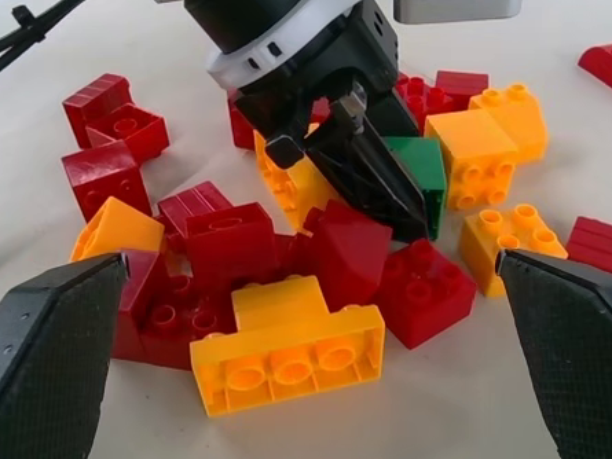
**Range to the spot at pixel [36, 161]? In centimeters, please.**
Approximately 31.0 cm.

**Is the spot at pixel [156, 212] nearer the camera than the spot at pixel [607, 322], or is it the reverse?**
The spot at pixel [607, 322].

**how far away is the spot at pixel [285, 144] from the camera in this shot
In centimeters, please.**
Approximately 19.6 cm.

**Which has the larger distance to the camera, the spot at pixel [37, 351] or the spot at pixel [422, 264]?**
The spot at pixel [422, 264].

**I'd like the distance from the camera to the spot at pixel [61, 242]. In centimeters, please.**
Approximately 25.3 cm.

